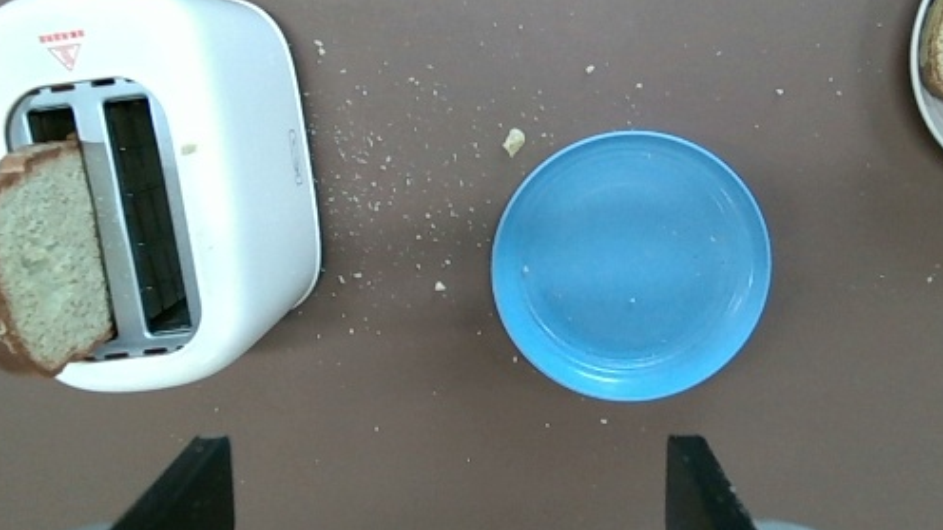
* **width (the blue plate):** 7.8 inches
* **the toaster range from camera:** 14.8 inches
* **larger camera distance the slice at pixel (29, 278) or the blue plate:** the blue plate
